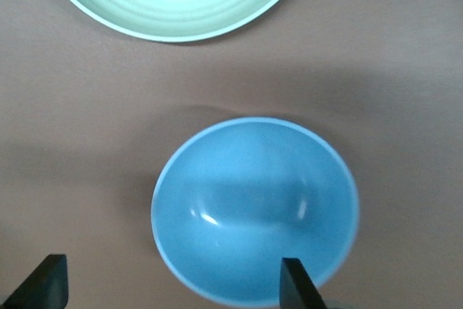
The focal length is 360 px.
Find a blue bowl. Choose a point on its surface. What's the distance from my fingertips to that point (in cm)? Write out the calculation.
Where the fingertips would meet: pixel (174, 277), depth ≈ 16.4 cm
Blue bowl: pixel (255, 192), depth ≈ 28.2 cm
Ahead = object depth - fingertip depth = 28.2 - 16.4 = 11.8 cm
Right of the fingertips ≈ 5.6 cm
Down from the fingertips ≈ -2.1 cm
Total distance = √(ahead² + right² + down²) = √(11.8² + 5.6² + (-2.1)²) = 13.2 cm
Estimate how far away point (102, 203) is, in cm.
29.7
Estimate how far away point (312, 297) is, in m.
0.12
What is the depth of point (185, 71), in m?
0.27
